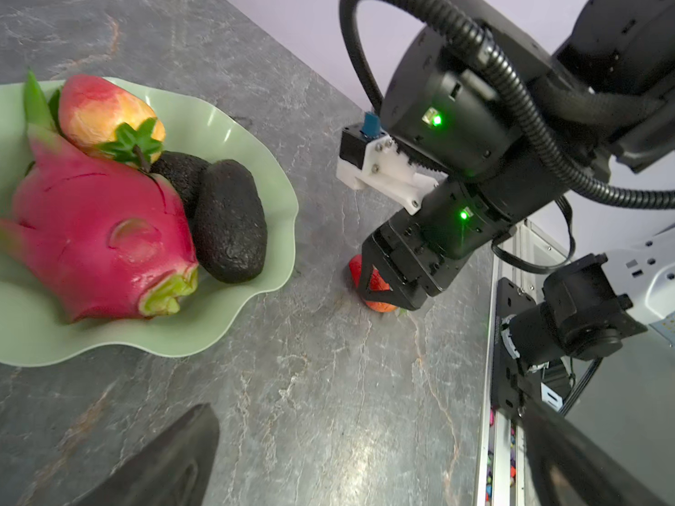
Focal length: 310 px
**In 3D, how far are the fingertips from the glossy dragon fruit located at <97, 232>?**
0.171 m

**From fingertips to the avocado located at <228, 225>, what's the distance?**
0.171 m

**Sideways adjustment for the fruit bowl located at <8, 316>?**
Left: 0.183 m

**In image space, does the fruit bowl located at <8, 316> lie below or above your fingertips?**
Above

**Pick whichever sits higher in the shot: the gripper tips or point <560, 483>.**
The gripper tips

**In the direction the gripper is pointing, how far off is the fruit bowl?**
0.069 m

